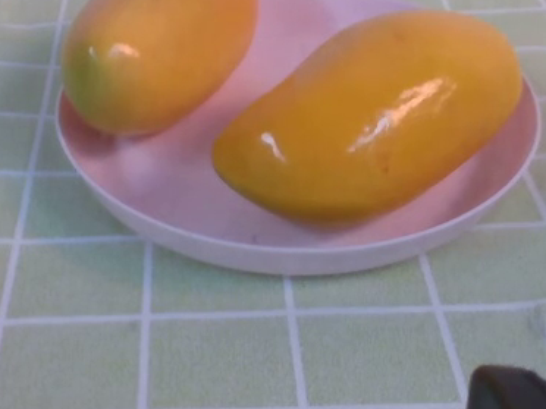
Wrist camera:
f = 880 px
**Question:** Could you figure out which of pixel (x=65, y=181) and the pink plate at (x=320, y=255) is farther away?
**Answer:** Pixel (x=65, y=181)

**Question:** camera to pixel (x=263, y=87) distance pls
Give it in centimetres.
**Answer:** 39.3 centimetres

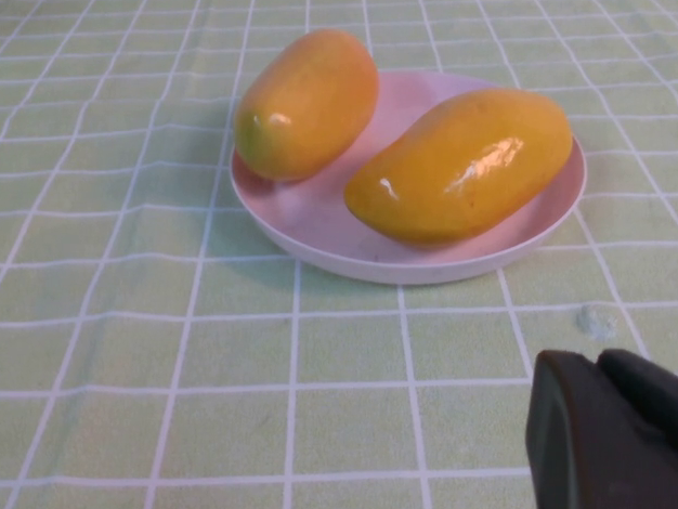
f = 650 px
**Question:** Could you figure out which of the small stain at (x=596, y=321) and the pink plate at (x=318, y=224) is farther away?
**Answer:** The pink plate

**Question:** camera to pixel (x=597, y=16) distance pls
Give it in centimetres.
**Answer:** 52.5 centimetres

